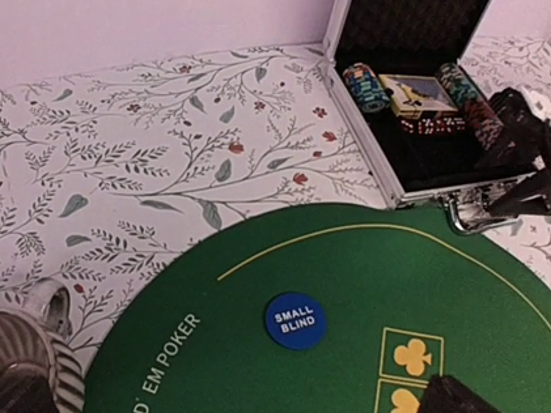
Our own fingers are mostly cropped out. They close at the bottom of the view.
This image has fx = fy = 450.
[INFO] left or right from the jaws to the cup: Left
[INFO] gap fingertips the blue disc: 0.257m
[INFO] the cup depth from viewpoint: 0.266m
